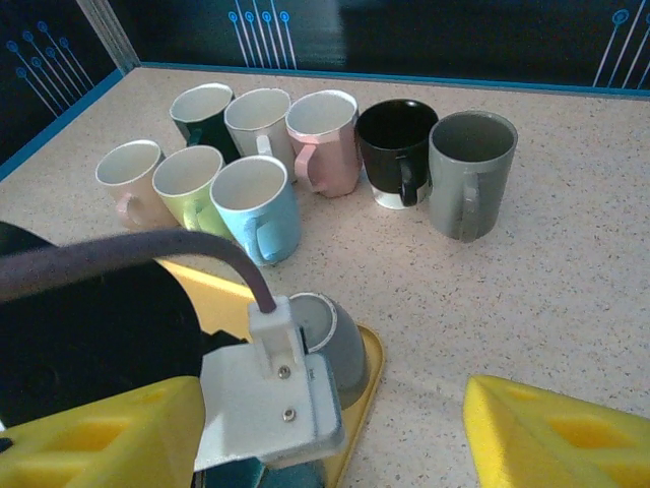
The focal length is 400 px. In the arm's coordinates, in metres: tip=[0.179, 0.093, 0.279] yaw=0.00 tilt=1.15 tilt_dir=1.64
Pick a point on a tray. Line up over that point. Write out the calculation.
Tray: pixel (219, 300)
Where the gripper would land: below the image
Error right in the image ≈ -0.168 m
Error up in the image ≈ 0.204 m
Image right, in the arm's axes = (cos(yaw), sin(yaw)) = (cos(0.00), sin(0.00)) = (1.000, 0.000)
Image up, in the arm's axes = (-sin(yaw), cos(yaw)) = (0.000, 1.000)
Move = error right · image right + error up · image up = -0.168 · (1.000, 0.000) + 0.204 · (0.000, 1.000) = (-0.168, 0.204) m
Goal = tip + move = (0.179, 0.093) + (-0.168, 0.204) = (0.011, 0.297) m
Length of the move = √((-0.168)² + 0.204²) = 0.264 m
Lined up to begin with (within 0.02 m)? 0.264 ≥ 0.02, so no
